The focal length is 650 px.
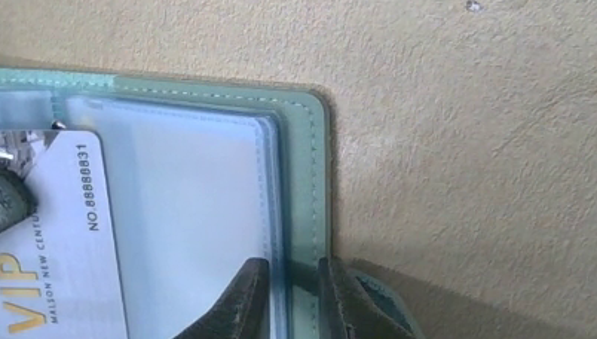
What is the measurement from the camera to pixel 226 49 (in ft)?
0.482

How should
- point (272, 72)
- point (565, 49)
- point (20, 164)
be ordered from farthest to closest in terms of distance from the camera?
point (20, 164), point (272, 72), point (565, 49)

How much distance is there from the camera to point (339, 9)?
0.132 m

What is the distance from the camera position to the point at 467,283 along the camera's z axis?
0.452 feet

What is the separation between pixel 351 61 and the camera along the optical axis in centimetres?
13.4

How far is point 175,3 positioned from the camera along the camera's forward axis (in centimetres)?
14.9

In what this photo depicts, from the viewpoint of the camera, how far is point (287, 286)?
0.509 ft

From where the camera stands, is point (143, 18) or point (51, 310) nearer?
point (143, 18)

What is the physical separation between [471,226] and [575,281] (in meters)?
0.023

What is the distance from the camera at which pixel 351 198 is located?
144 mm

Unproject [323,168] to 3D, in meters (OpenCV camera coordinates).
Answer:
(0.005, 0.000, 0.143)

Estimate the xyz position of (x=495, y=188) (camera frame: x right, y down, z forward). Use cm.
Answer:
(3.9, 0.4, 12.8)

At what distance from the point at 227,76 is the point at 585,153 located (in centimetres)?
7.8

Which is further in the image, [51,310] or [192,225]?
[51,310]

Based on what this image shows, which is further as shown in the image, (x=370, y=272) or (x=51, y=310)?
(x=51, y=310)

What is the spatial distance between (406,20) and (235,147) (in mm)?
47

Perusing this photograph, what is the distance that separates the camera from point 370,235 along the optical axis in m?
0.145

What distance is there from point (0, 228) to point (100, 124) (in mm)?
40

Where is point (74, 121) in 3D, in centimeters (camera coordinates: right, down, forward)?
(-5.7, -1.2, 16.6)

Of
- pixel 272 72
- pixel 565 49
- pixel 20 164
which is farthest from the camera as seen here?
pixel 20 164

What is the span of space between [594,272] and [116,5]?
0.122 meters

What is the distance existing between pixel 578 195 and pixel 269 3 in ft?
0.240

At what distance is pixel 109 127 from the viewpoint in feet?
0.527
